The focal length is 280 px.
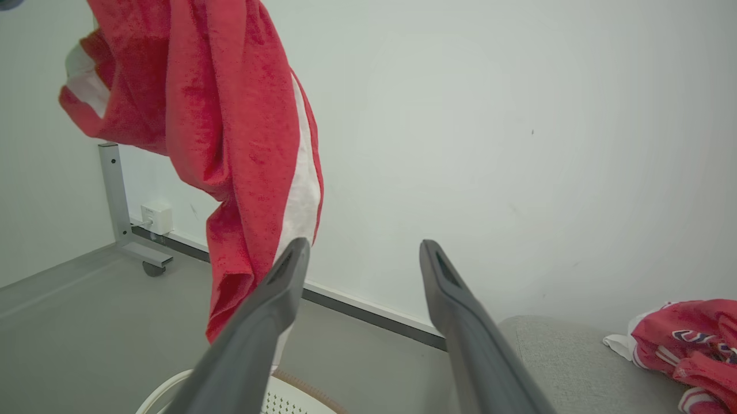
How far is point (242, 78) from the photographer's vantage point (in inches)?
5.98

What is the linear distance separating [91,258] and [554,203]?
123.5cm

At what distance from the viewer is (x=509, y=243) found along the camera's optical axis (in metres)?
0.640

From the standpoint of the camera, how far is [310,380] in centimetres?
64.1

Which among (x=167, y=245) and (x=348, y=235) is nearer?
(x=348, y=235)

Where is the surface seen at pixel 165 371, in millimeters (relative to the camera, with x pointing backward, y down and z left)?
(-597, 314, 447)

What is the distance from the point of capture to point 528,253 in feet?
2.080

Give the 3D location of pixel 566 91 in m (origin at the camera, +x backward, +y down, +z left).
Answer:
(-0.514, -0.259, -0.373)

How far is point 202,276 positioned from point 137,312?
20.6 centimetres

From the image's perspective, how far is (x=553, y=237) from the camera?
1.987 feet

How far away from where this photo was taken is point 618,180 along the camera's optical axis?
532mm

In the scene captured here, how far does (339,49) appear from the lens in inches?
24.19

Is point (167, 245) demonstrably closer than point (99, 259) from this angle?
No

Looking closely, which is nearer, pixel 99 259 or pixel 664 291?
pixel 664 291

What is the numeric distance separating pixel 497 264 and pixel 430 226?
18.3 centimetres

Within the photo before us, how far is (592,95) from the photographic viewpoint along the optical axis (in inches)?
19.82

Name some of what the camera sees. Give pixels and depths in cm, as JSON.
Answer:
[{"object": "hanging garment", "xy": [230, 114], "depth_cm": 15.1}, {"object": "caster", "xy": [154, 269], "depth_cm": 84.3}]

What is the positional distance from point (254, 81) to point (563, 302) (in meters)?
0.762
